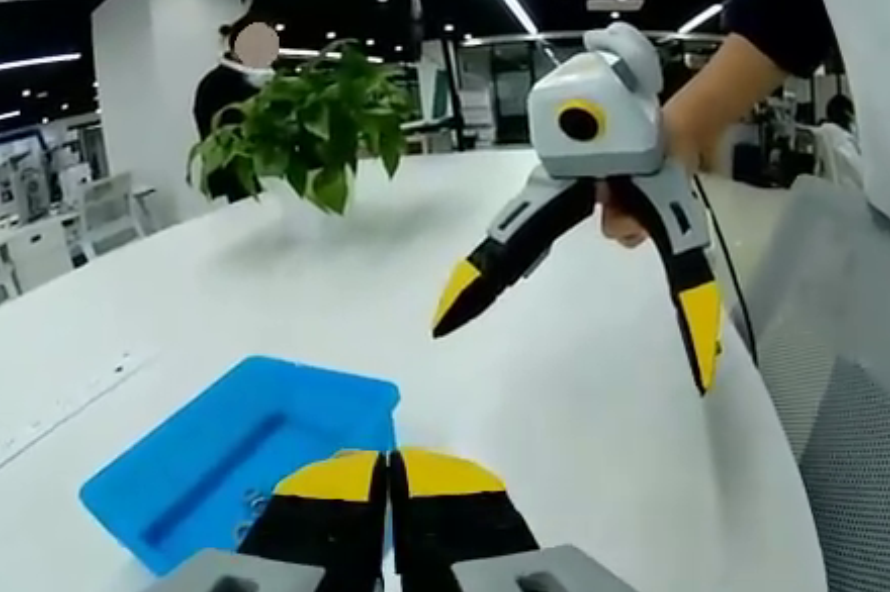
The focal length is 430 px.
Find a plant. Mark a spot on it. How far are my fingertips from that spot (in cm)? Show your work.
Where the fingertips would meet: pixel (397, 456), depth ≈ 11.6 cm
Plant: pixel (306, 126), depth ≈ 58.7 cm
Ahead = object depth - fingertip depth = 58.7 - 11.6 = 47.1 cm
Right of the fingertips ≈ -11.6 cm
Down from the fingertips ≈ -24.6 cm
Total distance = sqrt(ahead^2 + right^2 + down^2) = sqrt(47.1^2 + (-11.6)^2 + (-24.6)^2) = 54.4 cm
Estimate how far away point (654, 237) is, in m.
0.201
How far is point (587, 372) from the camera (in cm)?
29.7
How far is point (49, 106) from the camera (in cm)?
404.7
